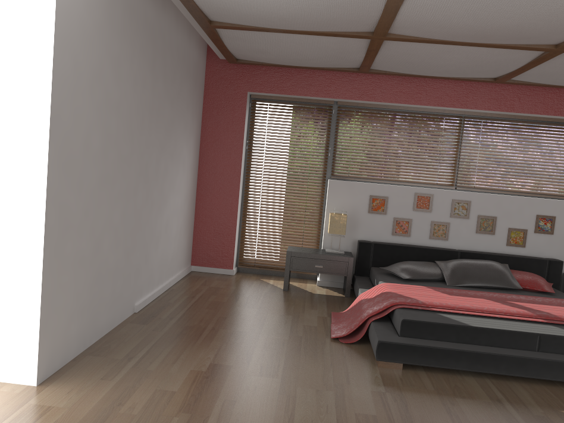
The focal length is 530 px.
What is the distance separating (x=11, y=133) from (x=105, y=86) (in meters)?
0.78

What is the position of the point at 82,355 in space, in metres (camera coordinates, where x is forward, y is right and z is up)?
(3.25, -1.23, -0.89)

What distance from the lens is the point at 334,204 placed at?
5.88 meters

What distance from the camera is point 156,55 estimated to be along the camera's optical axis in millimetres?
4218

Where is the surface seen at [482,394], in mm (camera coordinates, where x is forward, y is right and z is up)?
(3220, 1225, -1115)

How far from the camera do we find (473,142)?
6020mm

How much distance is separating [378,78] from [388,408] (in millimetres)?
3940

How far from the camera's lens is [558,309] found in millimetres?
4157

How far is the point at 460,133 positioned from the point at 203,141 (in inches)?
115

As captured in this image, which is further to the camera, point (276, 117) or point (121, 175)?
point (276, 117)

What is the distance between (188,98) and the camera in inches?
211

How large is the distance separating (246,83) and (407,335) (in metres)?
3.51

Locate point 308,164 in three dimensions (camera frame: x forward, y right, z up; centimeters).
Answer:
(621, 31, 55)

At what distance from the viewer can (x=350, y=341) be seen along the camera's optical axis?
3966 mm

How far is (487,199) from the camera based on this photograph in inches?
227

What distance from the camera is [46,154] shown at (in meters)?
2.67

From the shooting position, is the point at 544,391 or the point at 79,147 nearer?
the point at 79,147

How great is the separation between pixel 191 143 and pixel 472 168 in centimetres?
317

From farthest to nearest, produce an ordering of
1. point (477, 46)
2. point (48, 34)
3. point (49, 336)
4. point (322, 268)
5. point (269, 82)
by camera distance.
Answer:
1. point (269, 82)
2. point (322, 268)
3. point (477, 46)
4. point (49, 336)
5. point (48, 34)

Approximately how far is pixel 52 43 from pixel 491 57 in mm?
3465

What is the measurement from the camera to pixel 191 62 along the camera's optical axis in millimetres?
5347

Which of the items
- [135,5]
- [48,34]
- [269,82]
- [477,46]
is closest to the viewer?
[48,34]
